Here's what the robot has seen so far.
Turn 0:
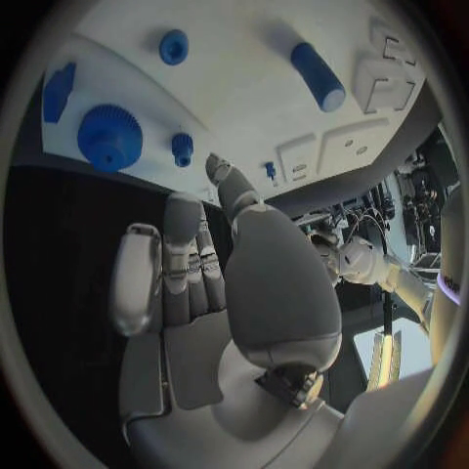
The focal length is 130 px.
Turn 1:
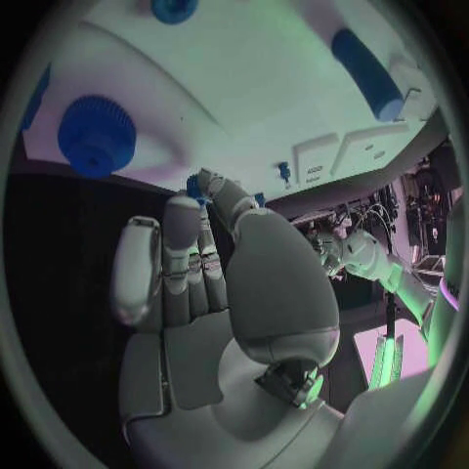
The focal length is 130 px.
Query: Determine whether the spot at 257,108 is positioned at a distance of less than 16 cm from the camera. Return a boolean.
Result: true
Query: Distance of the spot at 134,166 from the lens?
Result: 10.4 cm
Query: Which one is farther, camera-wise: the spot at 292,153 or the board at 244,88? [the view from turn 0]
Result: the spot at 292,153
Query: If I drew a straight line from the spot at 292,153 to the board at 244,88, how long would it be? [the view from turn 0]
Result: 10.7 cm
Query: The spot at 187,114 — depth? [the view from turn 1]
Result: 7.3 cm
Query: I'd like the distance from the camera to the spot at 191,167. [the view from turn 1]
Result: 13.3 cm
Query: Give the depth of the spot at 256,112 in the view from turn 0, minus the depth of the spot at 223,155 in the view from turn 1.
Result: -3.1 cm
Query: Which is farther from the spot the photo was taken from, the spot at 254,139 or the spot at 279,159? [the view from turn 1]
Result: the spot at 279,159
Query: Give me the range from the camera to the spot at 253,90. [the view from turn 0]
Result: 7.5 cm
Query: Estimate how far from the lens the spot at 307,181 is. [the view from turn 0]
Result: 24.9 cm
